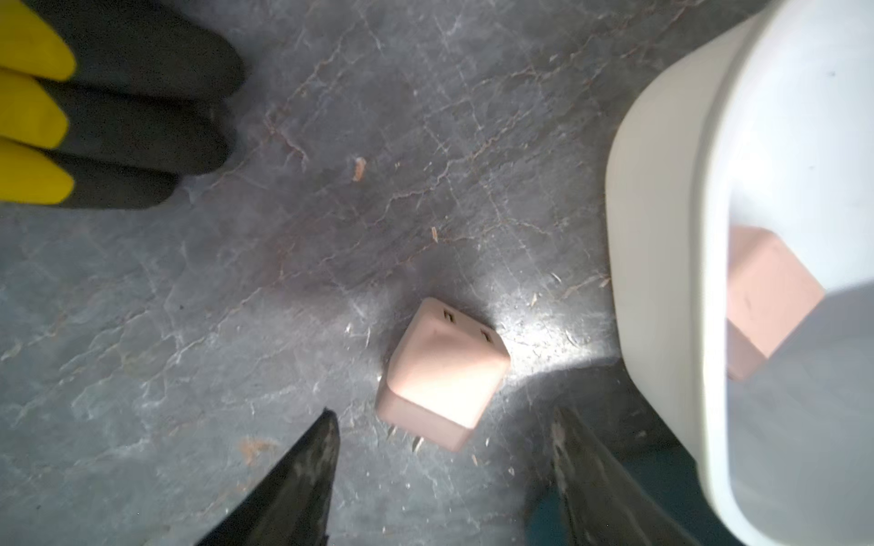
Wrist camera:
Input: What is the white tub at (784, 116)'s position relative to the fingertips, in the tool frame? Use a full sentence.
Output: Head 13.9 cm to the right, 8.3 cm up and 7.3 cm forward.
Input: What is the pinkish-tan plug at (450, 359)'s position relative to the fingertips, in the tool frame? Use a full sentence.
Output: Head 0.4 cm to the right, 1.2 cm up and 2.0 cm forward.
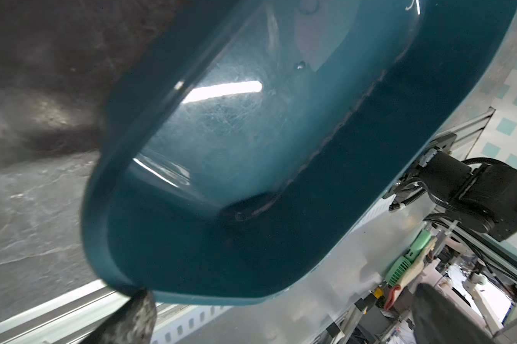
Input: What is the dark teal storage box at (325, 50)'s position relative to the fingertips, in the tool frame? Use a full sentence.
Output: Head 3.1 cm to the right, 7.4 cm up and 11.9 cm forward.
